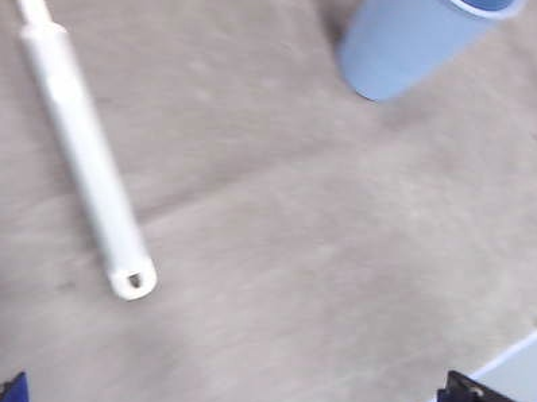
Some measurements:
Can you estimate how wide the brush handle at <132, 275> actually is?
2.3 centimetres
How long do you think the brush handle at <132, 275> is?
16.2 centimetres
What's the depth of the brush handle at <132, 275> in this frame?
33.0 centimetres
